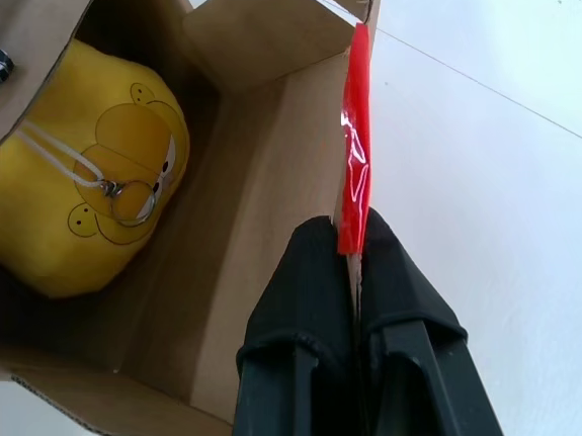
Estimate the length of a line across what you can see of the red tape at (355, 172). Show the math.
Actual span ≈ 4.4 cm
Opposite edges: (353, 255), (359, 22)
Apparent span = √((359 − 353)² + (255 − 22)²) = 233 px
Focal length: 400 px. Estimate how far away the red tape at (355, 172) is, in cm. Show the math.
Distance = focal length × actual span / apparent span = 400 × 4.4 / 233 = 7.6 cm
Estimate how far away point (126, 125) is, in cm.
15.1
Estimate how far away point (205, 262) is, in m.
0.167
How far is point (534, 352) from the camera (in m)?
0.202
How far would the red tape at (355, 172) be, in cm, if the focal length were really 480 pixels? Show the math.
Distance = focal length × actual span / apparent span = 480 × 4.4 / 233 = 9.1 cm
